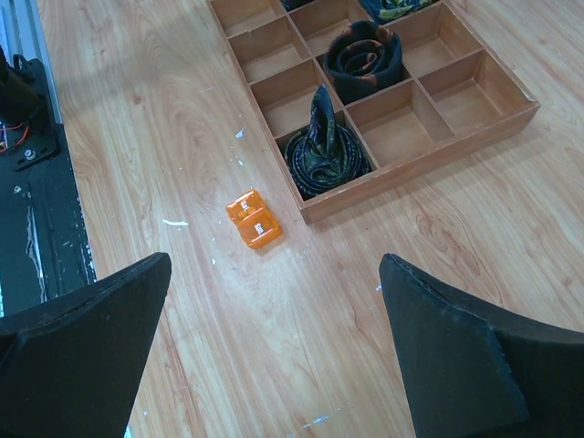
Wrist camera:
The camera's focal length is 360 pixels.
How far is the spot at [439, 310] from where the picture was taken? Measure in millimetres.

The spot at [439, 310] sits about 93 millimetres away.

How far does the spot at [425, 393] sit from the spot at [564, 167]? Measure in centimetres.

Looks like 37.7 centimetres.

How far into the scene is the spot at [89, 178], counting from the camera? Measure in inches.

The spot at [89, 178] sits about 18.4 inches away.

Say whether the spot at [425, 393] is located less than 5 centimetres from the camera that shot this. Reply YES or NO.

NO.

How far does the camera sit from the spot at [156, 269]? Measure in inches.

About 5.4 inches.

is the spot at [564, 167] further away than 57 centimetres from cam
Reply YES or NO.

NO.

